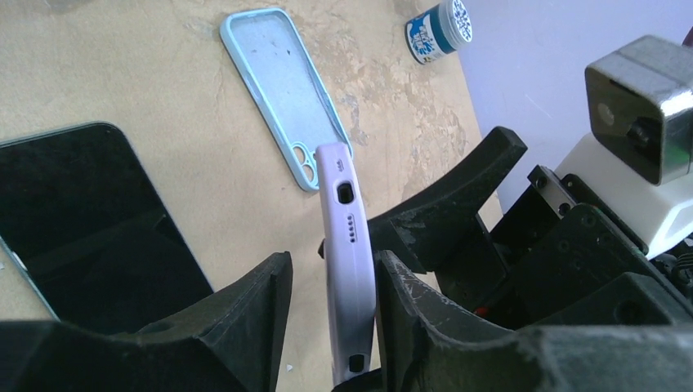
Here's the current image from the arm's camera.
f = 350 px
How big is the depth gap between the empty light-blue case at column 281, row 91 and point column 593, row 92? I need it in centimetres. With point column 593, row 92 set to zero depth, the empty light-blue case at column 281, row 91 sits at 16.1 cm.
How big is the depth gap between point column 559, row 41 and the bare black phone at column 82, row 221? I need it in centimetres. With the bare black phone at column 82, row 221 set to zero depth, point column 559, row 41 sits at 36.3 cm.
How big is the depth gap between point column 439, row 95 and the cased phone at column 346, row 270? I need it in centimetres. With the cased phone at column 346, row 270 set to zero depth, point column 439, row 95 sits at 42.7 cm.
How big is the depth gap between point column 215, row 201 and point column 592, row 173? I need it in centimetres. With point column 592, row 173 set to zero depth, point column 215, row 201 sits at 8.9 cm.
